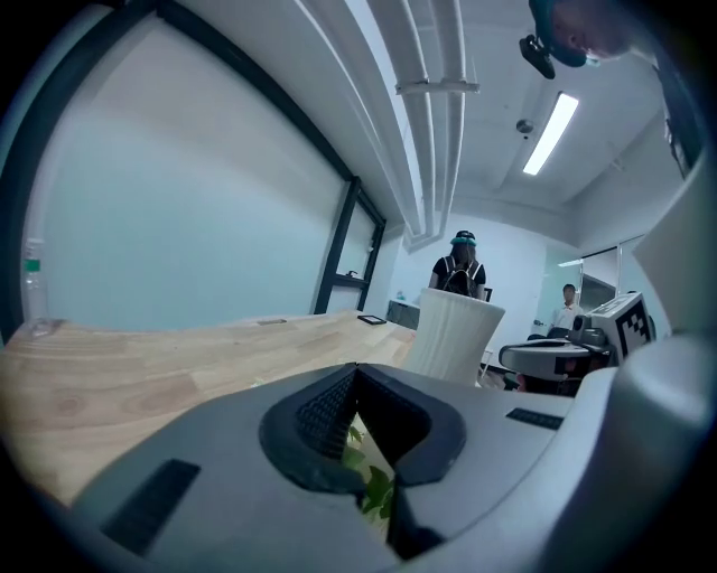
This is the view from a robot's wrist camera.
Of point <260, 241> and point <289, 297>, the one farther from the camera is point <289, 297>.
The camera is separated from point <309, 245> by 116.2 centimeters.
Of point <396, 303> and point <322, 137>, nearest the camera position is point <322, 137>.
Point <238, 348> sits 33.1 centimeters from the camera.
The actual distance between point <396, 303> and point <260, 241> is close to 220.1 centimeters.
